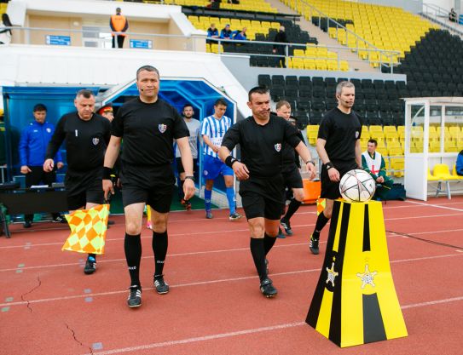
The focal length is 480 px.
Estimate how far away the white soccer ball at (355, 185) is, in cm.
363.7
